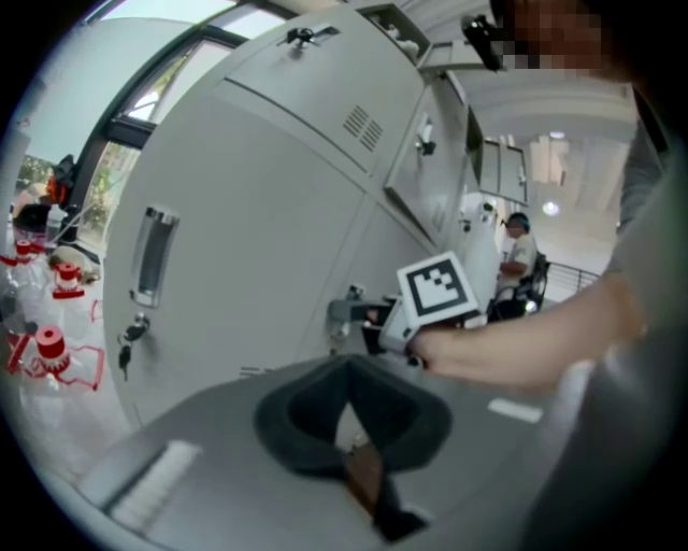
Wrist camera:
[request] How far from the camera would you say pixel (334,201) is?
[reply] 8.7 inches
[request] Which is further off, pixel (476,369) or pixel (300,136)?
[reply] pixel (300,136)
[request] Tell me how far into the scene pixel (344,228) sits, measured from the camera.
[reply] 9.4 inches
[request] Need the farther of pixel (381,307) and pixel (424,252) from the camera.
[reply] pixel (424,252)
[request] I want to know how far pixel (300,136) is from pixel (317,265).
[reply] 7.1 inches
[request] What's the z-distance of pixel (317,265) from the camera?
[reply] 9.0 inches
